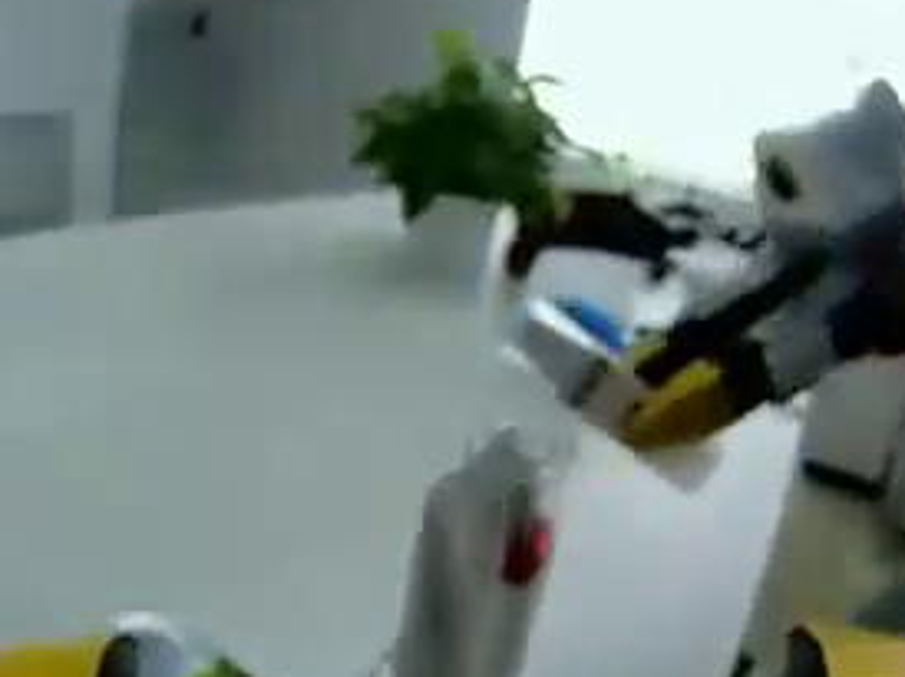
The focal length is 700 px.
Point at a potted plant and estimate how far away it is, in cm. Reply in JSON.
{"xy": [470, 140], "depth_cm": 101.3}
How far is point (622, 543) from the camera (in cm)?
48.6
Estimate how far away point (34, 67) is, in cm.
221.4
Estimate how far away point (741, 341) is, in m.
0.28
